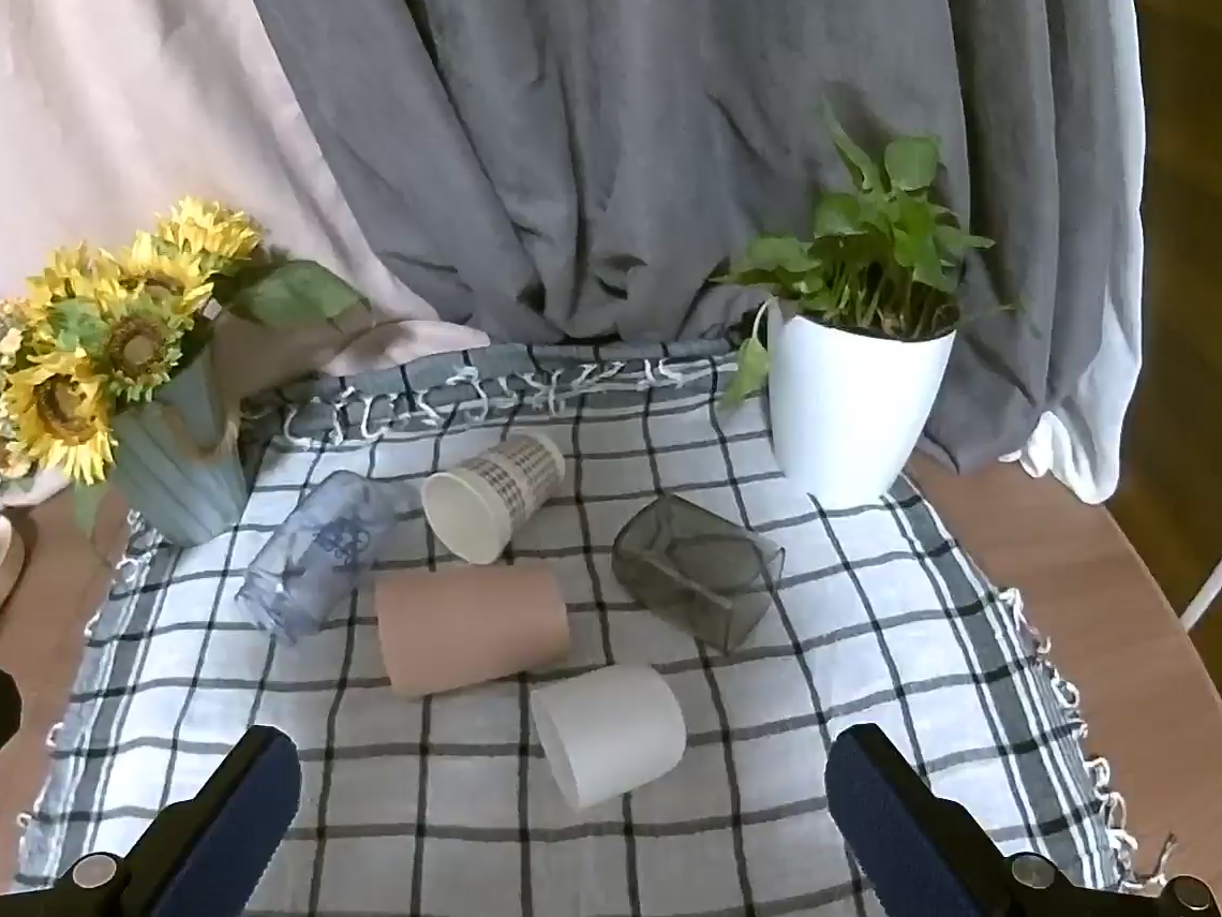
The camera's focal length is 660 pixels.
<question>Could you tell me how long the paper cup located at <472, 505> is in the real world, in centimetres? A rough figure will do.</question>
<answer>Approximately 11 cm</answer>
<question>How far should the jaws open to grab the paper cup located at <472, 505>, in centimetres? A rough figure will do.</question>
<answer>Approximately 6 cm</answer>
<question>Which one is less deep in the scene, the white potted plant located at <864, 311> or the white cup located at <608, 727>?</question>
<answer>The white cup</answer>
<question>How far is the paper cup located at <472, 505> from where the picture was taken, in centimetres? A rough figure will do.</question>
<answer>Approximately 44 cm</answer>
